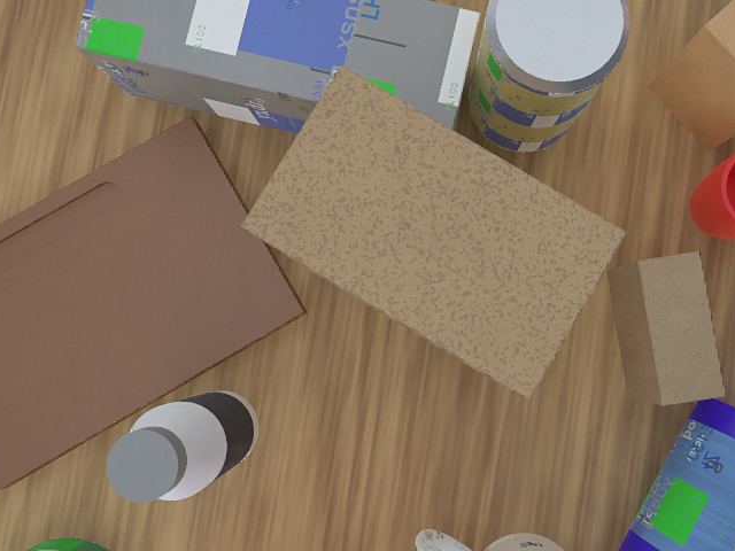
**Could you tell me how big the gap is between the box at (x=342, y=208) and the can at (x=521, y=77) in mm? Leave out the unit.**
51

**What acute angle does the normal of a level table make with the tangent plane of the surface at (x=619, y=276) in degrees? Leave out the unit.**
0

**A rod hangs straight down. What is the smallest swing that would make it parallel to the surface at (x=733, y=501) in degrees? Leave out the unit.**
82

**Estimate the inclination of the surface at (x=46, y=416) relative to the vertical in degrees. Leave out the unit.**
90

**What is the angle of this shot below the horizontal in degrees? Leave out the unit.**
84

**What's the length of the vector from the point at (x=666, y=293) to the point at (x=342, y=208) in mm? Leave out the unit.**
196

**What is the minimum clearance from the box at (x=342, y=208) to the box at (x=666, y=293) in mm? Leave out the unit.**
37

